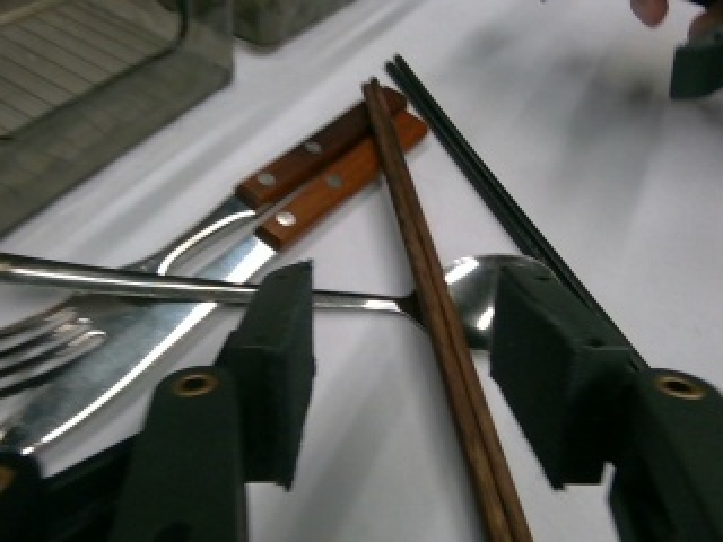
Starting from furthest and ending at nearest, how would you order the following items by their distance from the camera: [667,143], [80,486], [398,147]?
[667,143]
[398,147]
[80,486]

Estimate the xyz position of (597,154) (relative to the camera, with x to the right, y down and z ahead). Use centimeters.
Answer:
(11.8, -5.8, 24.3)

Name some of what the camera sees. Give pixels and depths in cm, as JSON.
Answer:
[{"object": "wood-handled knife", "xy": [321, 190], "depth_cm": 18.1}, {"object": "steel spoon", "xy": [471, 285], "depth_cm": 16.4}]

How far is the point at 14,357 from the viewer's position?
0.134 meters

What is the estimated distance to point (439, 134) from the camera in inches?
8.96

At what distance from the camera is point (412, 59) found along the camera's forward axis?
267 millimetres

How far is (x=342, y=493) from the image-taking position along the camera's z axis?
0.130m

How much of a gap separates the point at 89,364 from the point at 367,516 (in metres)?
0.087

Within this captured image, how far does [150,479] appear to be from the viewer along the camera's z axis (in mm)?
54

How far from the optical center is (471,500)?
13.5 cm

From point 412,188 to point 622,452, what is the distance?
130 mm

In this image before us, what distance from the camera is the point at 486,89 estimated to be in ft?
0.859

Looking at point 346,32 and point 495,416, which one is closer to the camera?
point 495,416

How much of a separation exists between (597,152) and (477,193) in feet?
0.263

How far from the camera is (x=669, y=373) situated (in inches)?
2.72

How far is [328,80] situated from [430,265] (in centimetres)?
12.5

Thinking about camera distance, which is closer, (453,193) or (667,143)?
(453,193)

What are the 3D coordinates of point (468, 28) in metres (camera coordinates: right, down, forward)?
(0.066, -0.149, 0.299)
